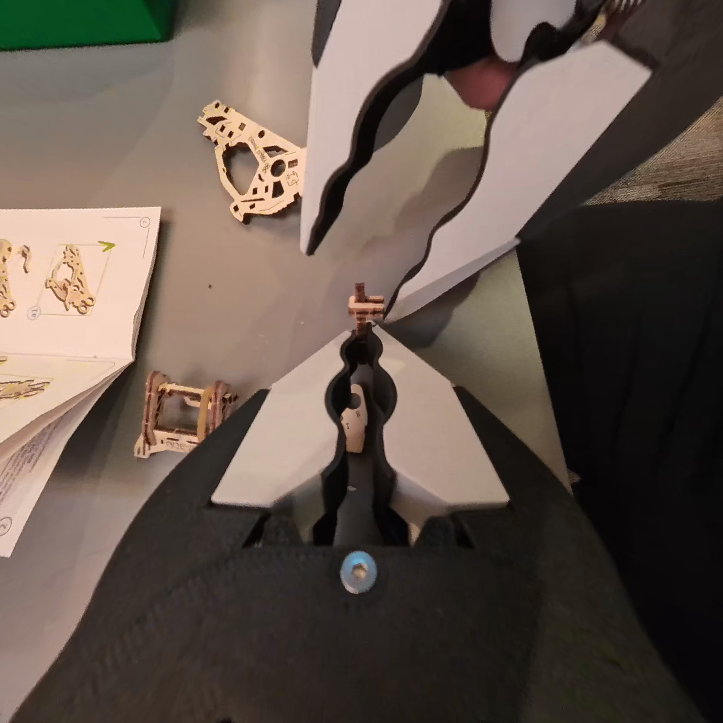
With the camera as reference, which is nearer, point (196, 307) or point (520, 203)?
point (520, 203)

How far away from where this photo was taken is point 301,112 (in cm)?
18.3

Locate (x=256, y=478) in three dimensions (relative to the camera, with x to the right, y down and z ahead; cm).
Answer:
(-2.4, 2.6, 6.8)

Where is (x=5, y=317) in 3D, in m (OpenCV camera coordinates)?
(-0.197, -0.024, 0.167)

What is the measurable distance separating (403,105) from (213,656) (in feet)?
0.552

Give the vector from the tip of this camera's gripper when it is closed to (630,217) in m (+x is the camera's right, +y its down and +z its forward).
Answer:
(0.192, -0.088, 0.065)

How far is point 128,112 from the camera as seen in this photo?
0.631 feet

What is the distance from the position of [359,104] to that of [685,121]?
0.265ft

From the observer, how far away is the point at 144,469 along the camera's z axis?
0.504ft

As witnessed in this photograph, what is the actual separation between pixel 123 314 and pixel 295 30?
20.6 cm

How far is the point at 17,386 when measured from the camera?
0.462 ft

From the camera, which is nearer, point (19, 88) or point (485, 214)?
point (485, 214)

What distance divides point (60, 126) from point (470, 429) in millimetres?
301

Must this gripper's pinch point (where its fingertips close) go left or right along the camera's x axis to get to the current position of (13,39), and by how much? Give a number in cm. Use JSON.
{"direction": "left", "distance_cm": 22.9}

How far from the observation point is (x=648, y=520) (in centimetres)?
15.9

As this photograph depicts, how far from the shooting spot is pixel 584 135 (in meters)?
0.075

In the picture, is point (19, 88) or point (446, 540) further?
point (19, 88)

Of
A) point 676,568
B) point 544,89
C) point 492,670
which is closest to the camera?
point 492,670

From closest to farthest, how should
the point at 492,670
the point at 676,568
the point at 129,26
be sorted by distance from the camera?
the point at 492,670
the point at 676,568
the point at 129,26

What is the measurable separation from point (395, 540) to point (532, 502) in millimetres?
94

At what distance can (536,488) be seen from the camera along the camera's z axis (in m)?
0.066

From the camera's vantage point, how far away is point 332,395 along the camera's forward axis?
9.5cm

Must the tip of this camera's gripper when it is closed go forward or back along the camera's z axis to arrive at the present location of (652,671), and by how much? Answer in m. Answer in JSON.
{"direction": "back", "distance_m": 0.109}

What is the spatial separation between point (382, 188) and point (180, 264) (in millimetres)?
122

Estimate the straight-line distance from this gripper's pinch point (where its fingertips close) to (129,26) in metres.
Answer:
0.246

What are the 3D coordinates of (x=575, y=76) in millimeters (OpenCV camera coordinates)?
(50, -66, 71)

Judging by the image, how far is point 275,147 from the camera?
0.164 meters
